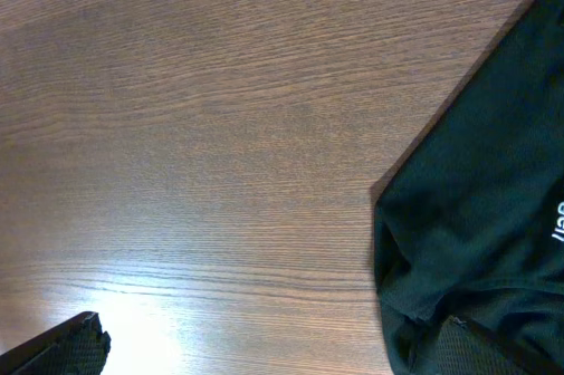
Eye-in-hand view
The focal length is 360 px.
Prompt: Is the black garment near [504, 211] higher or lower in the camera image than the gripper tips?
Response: higher

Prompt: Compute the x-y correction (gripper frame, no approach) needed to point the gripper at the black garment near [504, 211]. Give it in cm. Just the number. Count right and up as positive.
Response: [15.8, -3.8]

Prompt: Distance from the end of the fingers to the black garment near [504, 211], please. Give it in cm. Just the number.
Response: 22.1

